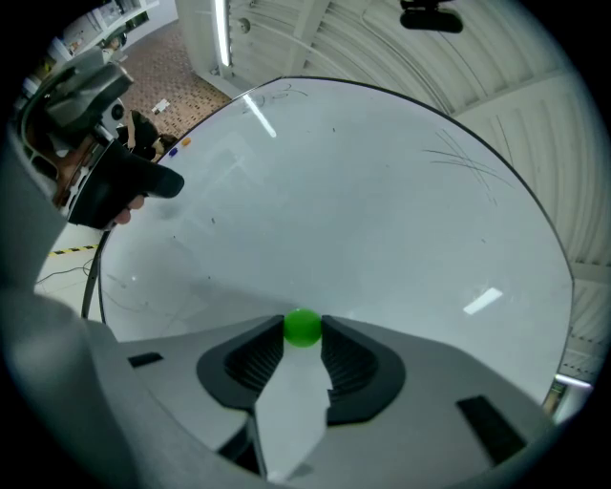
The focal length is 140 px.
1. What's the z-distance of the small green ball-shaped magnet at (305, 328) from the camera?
approximately 10.8 cm
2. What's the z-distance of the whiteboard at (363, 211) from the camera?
approximately 13.4 cm
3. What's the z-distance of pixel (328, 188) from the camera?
approximately 14.7 cm
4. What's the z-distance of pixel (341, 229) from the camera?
approximately 13.1 cm
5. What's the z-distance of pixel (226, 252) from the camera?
approximately 14.0 cm
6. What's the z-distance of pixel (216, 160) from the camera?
approximately 19.8 cm
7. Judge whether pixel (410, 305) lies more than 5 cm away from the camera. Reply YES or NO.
YES
